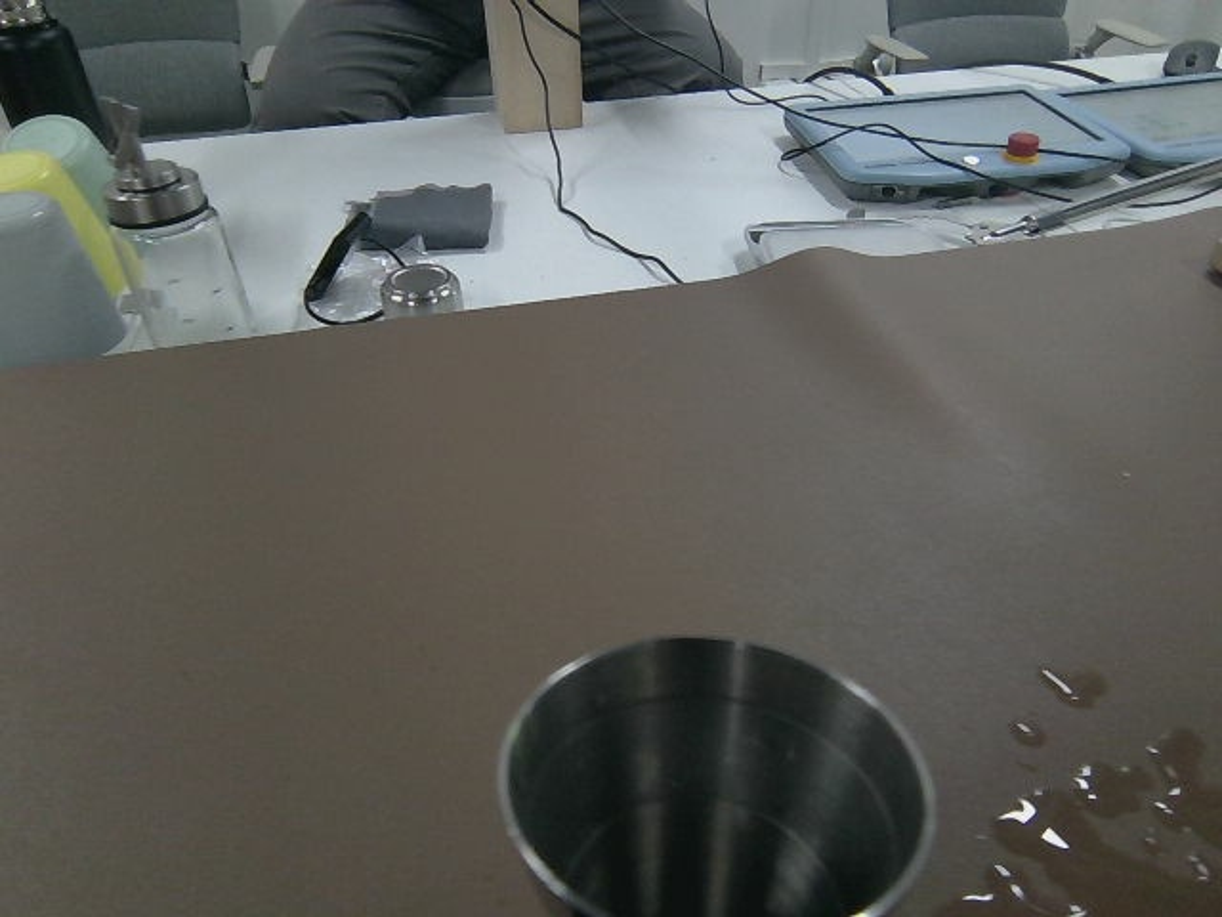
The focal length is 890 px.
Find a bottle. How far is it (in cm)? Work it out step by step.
Location: (188, 297)
Edges: (115, 233), (211, 208)
Size in pixels = √((211 − 115)² + (233 − 208)²) = 99 px
Actual size ≈ 5.0 cm
Depth = focal length × actual size / size in pixels = 890 × 5.0 / 99 = 44.9 cm
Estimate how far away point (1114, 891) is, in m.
0.232
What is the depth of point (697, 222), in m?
0.823
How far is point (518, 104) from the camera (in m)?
1.002
